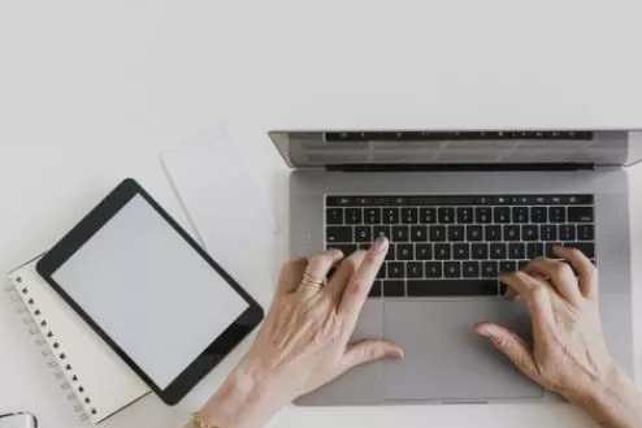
How much is the width of the tablet, in cm? Use a full sentence.
=> Width-wise, the tablet comes in at 13.1 centimetres.
How much is the width of the white paper card, in cm? Use a full sentence.
=> Width-wise, the white paper card comes in at 7.7 centimetres.
What length does the spiral notebook have, in cm? Use a full sentence.
=> At full length, the spiral notebook measures close to 17.3 centimetres.
How much is the distance from the laptop at (462, 242) to the spiral notebook at (73, 350), in cm? Use a full sentence.
=> Measured in 3D, the distance from the laptop at (462, 242) to the spiral notebook at (73, 350) is 40.0 centimetres.
